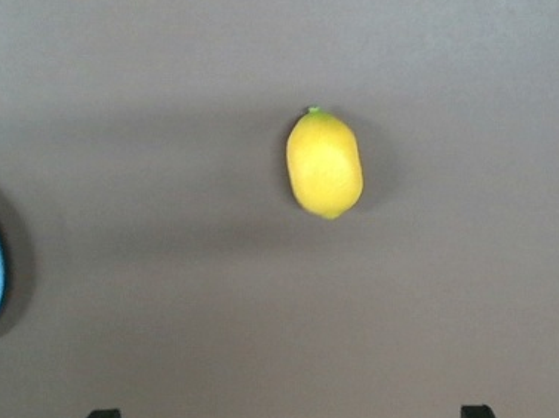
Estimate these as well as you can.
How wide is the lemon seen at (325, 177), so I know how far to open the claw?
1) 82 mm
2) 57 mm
2)
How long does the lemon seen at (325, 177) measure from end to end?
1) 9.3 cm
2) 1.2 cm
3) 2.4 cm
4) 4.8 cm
1)
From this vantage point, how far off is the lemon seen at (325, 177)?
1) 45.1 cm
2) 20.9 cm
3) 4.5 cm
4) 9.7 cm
1)
